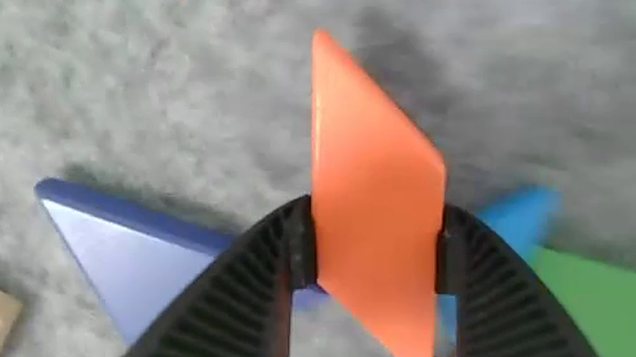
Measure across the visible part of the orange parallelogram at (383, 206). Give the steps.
Actual size ≈ 2.5 cm
Edge pixels: (311, 206), (443, 206)
Size in pixels = 443 - 311 = 132 px
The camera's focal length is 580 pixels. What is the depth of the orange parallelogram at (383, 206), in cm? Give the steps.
Distance from the camera = focal length * actual size / size in pixels = 580 * 2.5 / 132 = 11.0 cm
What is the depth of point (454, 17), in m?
0.122
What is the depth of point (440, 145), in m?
0.130
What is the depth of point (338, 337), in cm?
14.1
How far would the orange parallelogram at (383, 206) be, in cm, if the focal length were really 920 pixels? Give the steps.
Distance from the camera = focal length * actual size / size in pixels = 920 * 2.5 / 132 = 17.4 cm
